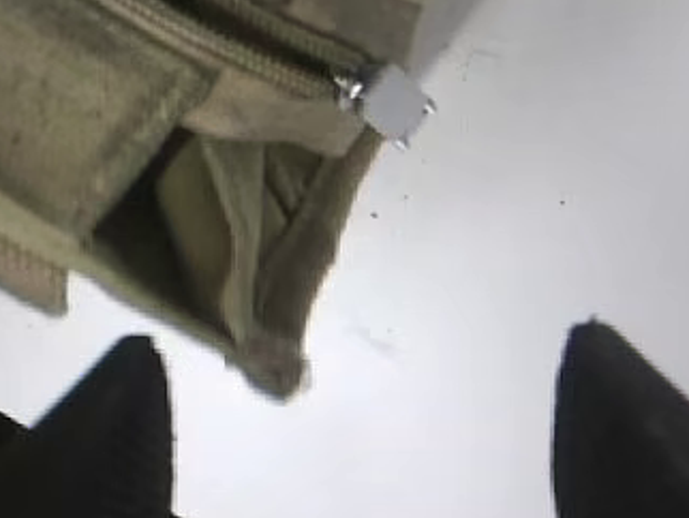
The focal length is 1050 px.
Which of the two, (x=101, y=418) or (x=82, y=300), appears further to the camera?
(x=82, y=300)

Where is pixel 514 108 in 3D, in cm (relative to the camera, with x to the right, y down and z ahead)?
(5.2, -4.6, 31.7)

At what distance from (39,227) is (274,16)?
0.155ft

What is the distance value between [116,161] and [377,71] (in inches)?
1.81

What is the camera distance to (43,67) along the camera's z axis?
6.11 inches

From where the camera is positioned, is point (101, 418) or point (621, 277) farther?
point (621, 277)

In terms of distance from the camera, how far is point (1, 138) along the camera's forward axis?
15.5 cm

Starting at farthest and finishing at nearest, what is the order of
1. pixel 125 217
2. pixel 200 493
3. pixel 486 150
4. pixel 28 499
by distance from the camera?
pixel 200 493
pixel 486 150
pixel 125 217
pixel 28 499

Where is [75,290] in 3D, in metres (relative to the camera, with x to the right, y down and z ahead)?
(-0.089, 0.010, 0.355)

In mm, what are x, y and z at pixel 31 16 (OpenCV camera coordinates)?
(-46, -36, 154)

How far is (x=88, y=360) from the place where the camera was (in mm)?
361

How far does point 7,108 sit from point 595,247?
213mm

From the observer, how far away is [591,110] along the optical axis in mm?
314

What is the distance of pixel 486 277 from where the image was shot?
0.332m

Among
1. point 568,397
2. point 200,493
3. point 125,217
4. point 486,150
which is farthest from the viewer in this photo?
point 200,493

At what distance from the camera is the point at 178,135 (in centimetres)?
16.9

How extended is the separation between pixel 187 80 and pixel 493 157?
179 mm

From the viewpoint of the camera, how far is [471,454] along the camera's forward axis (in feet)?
1.144

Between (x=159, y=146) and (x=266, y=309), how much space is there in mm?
33

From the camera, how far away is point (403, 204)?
0.330m

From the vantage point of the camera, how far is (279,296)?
7.08 inches

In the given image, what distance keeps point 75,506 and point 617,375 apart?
5.2cm
